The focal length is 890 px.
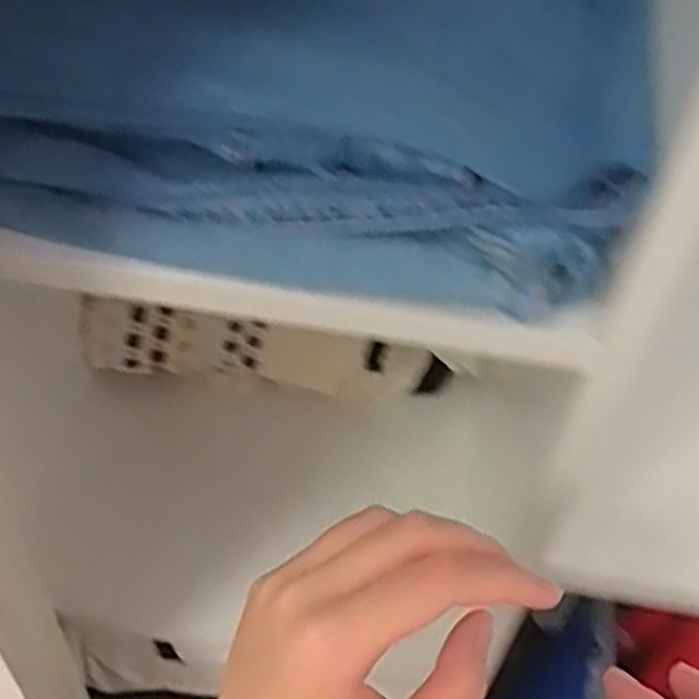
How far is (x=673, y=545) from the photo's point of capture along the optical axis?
78.5cm

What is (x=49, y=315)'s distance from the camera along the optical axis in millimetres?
618

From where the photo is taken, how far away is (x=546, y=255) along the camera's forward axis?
34.0 cm

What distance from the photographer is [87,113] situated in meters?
0.346

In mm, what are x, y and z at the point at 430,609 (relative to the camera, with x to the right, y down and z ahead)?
(23, 74, 252)

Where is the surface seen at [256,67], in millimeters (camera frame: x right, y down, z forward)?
(-36, -110, 347)

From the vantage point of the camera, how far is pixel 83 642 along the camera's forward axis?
719mm

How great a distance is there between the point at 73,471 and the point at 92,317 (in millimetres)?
126

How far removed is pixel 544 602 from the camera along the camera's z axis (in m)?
0.268

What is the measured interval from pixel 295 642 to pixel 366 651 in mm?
20

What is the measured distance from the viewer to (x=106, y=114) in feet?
1.134

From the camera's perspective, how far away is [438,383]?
0.776m

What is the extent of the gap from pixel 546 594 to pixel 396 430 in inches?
20.31

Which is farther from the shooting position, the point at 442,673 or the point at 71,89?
the point at 71,89

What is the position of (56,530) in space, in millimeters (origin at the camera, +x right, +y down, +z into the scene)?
(-230, 142, 687)

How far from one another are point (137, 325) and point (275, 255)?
395mm

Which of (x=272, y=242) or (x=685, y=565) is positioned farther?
(x=685, y=565)

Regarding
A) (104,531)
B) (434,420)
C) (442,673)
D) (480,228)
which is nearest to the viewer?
(442,673)

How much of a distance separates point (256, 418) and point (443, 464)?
0.171 meters

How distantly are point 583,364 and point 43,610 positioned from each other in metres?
0.470

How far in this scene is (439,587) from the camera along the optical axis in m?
0.254

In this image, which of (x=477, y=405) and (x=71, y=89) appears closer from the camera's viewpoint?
(x=71, y=89)

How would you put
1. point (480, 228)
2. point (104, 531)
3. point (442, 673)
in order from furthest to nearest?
point (104, 531)
point (480, 228)
point (442, 673)
